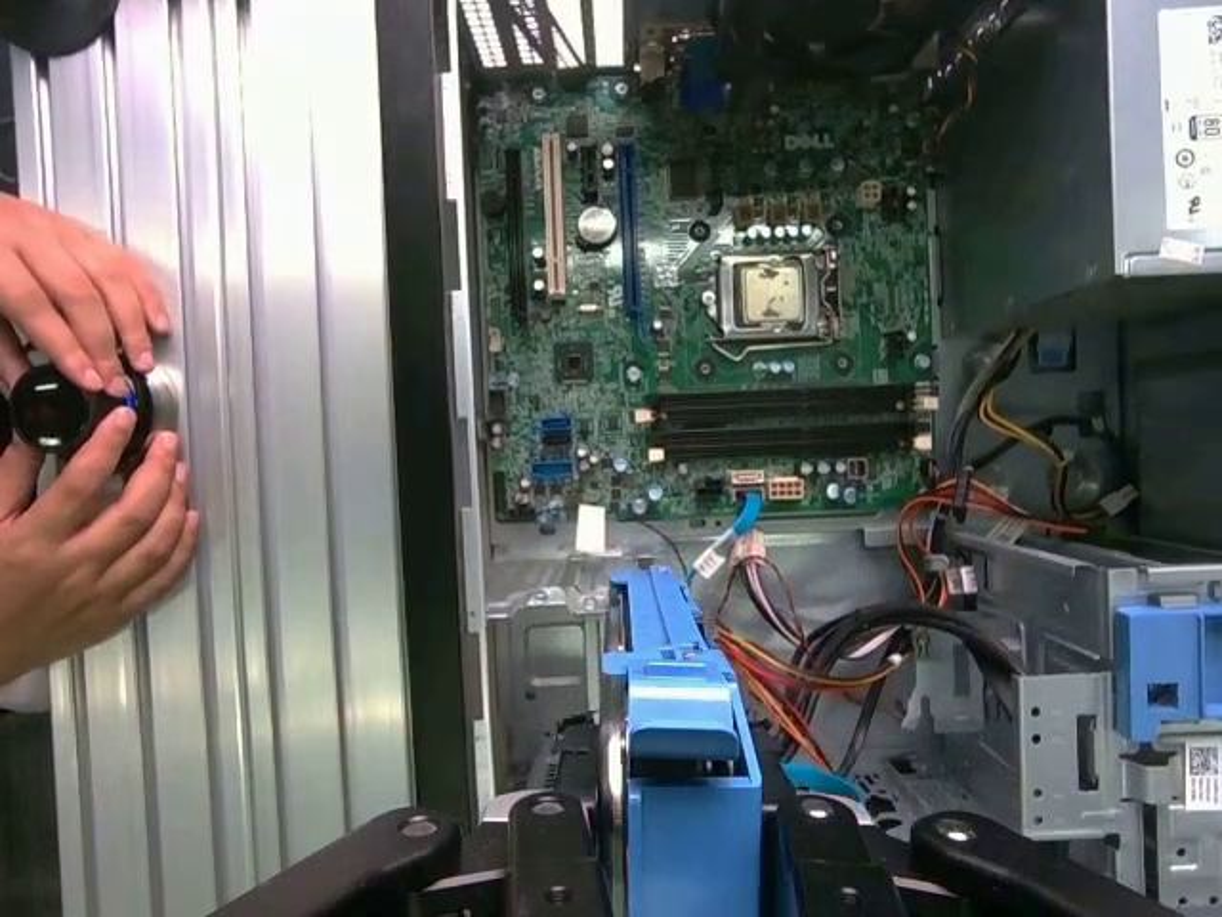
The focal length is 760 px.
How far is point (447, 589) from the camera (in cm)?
26.2
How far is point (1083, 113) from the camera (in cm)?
28.3
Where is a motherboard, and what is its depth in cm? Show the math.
Location: (707, 316)
Opposite edges: (695, 42), (714, 516)
Size in the image = sqrt((714 - 695)^2 + (516 - 42)^2) = 474 px
Physical size ≈ 24.6 cm
Distance = focal length * physical size / size in the image = 760 * 24.6 / 474 = 39.4 cm
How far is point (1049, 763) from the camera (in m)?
0.271
